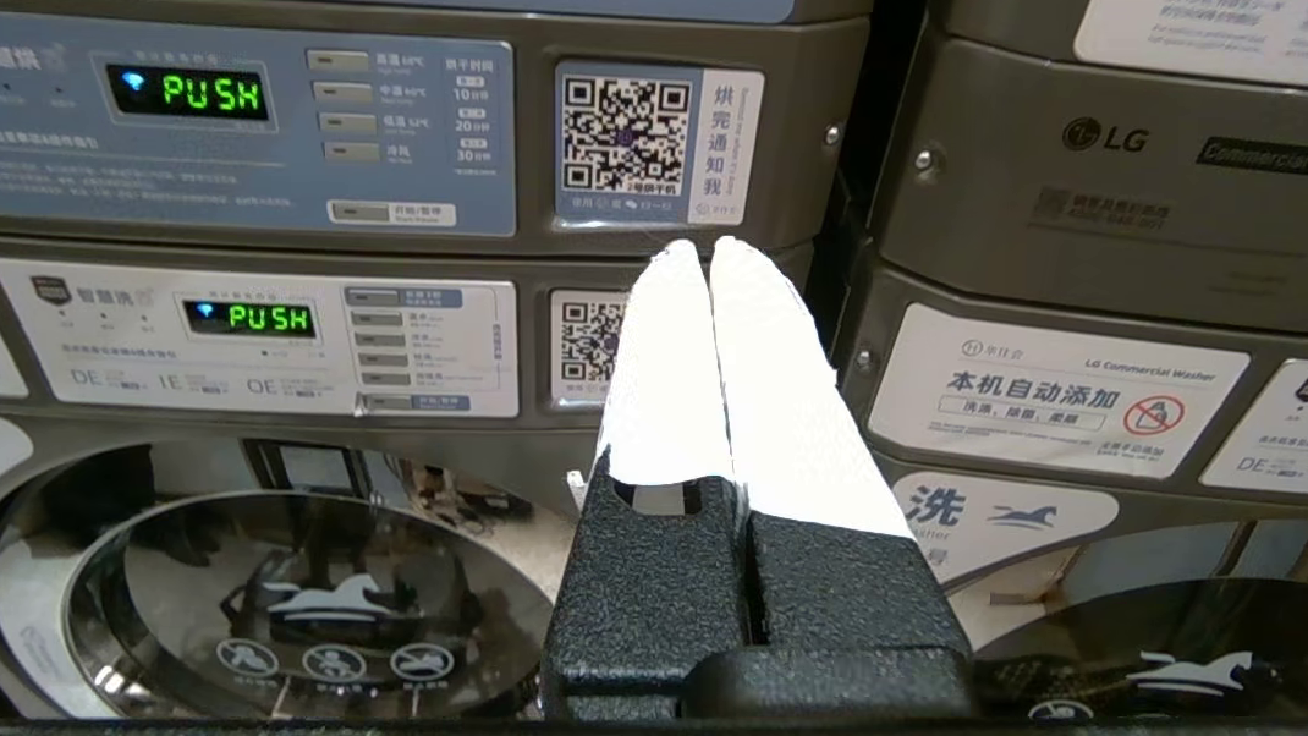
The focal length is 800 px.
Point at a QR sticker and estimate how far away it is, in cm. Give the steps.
Position in the image: (624, 114)
Edges: (561, 132), (687, 139)
Size in the image = sqrt((687 - 561)^2 + (139 - 132)^2) = 126 px
Actual size ≈ 6.2 cm
Depth = focal length * actual size / size in the image = 800 * 6.2 / 126 = 39.4 cm
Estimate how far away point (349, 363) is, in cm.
46.3
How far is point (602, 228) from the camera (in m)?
0.42
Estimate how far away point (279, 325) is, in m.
0.45
